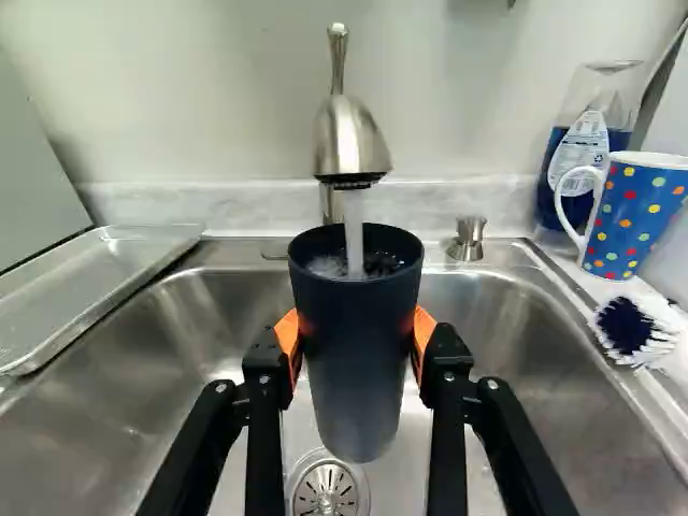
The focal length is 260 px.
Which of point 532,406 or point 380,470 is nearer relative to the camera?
point 532,406

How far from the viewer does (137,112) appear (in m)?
0.429

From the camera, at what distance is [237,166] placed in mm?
463

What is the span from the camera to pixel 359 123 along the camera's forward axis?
0.507ft

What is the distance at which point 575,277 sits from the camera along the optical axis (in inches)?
13.05

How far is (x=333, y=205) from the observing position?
1.129ft

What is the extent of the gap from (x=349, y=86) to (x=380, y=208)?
189 millimetres

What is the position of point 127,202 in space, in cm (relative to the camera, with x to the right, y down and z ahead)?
(-44.0, -12.6, 49.1)

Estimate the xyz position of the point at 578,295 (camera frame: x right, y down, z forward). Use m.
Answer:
(0.267, 0.033, 0.303)

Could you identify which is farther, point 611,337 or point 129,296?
point 129,296

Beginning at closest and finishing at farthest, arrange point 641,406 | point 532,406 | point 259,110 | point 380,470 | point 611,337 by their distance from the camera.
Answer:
1. point 641,406
2. point 611,337
3. point 532,406
4. point 380,470
5. point 259,110

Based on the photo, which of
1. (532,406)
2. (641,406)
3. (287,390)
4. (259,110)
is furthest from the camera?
(259,110)

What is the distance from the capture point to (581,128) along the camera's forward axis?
0.325 meters

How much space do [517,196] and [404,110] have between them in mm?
230

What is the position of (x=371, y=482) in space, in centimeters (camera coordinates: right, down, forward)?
(2.2, 28.4, 33.7)

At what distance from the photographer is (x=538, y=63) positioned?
350mm

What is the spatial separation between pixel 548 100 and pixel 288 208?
0.440 meters

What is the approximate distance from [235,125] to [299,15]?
0.600 ft

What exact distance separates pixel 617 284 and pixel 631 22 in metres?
0.349

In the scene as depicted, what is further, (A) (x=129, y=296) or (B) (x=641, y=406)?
(A) (x=129, y=296)

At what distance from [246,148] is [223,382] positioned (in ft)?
1.426

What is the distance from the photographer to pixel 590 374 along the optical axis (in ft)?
0.786

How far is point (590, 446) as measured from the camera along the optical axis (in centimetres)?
22.8
